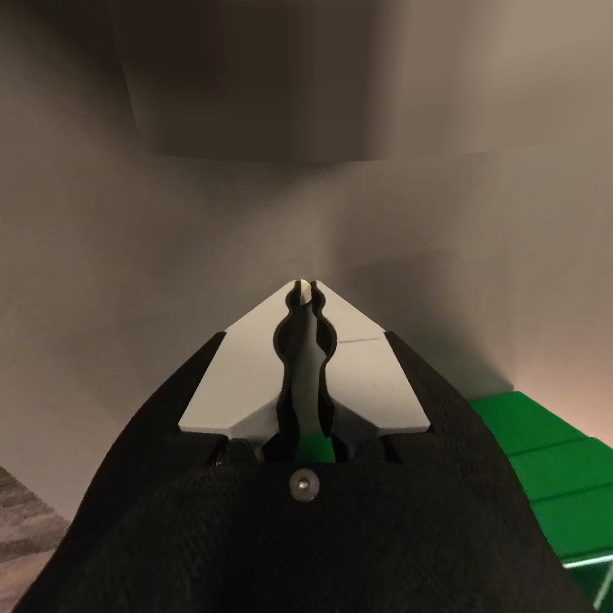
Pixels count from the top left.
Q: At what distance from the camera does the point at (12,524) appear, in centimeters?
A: 132.1
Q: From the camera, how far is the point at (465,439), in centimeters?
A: 6.2
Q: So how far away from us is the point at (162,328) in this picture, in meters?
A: 0.160
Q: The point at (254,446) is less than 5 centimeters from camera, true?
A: Nope.
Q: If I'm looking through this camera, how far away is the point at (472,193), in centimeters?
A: 14.2
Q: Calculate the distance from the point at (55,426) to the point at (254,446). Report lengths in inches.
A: 8.1
